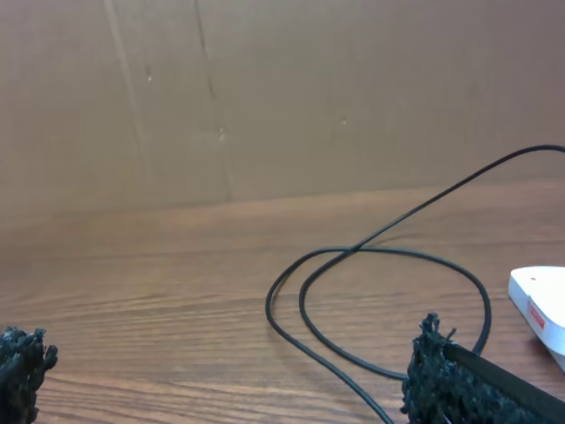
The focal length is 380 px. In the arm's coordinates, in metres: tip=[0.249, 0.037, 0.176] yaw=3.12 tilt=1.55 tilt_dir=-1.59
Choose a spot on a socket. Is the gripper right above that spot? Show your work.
Socket: at (563, 312)
Going straight down, the gripper lands: below the image
Gap right in the image ≈ 0.206 m
Gap up in the image ≈ 0.135 m
Image right, in the arm's axes = (cos(yaw), sin(yaw)) = (cos(3.12), sin(3.12)) = (-1.000, 0.022)
Image up, in the arm's axes = (-sin(yaw), cos(yaw)) = (-0.022, -1.000)
Move = gap right × image right + gap up × image up = 0.206 × (-1.000, 0.022) + 0.135 × (-0.022, -1.000) = (-0.209, -0.130) m
New position = tip + move = (0.249, 0.037) + (-0.209, -0.130) = (0.040, -0.093) m
Length of the move = √((-0.209)² + (-0.130)²) = 0.246 m
Lined up (within 0.02 m)? 0.246 ≥ 0.02, so no
